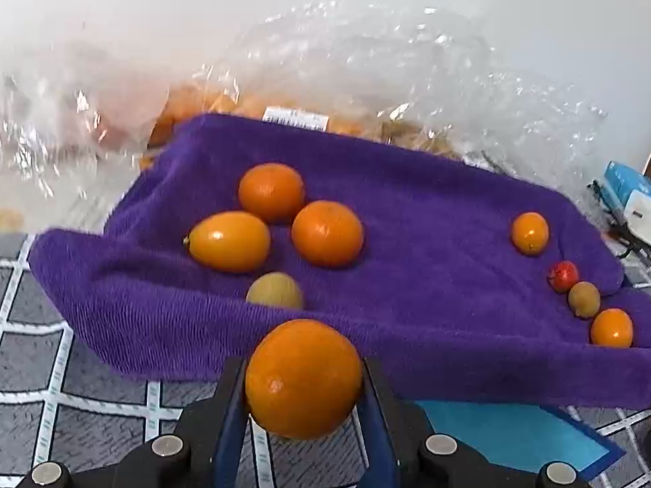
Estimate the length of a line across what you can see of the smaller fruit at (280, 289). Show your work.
Actual size: about 2.2 cm
Endpoints: (250, 285), (302, 293)
Size in the image = sqrt((302 - 250)^2 + (293 - 285)^2) = 53 px
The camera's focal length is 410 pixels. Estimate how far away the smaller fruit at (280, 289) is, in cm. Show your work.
Distance from the camera = focal length * actual size / size in the image = 410 * 2.2 / 53 = 17.0 cm
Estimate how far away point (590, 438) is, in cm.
16.4
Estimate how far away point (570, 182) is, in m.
0.410
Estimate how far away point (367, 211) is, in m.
0.291
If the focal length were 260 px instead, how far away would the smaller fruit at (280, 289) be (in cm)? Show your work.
Distance from the camera = focal length * actual size / size in the image = 260 * 2.2 / 53 = 10.8 cm
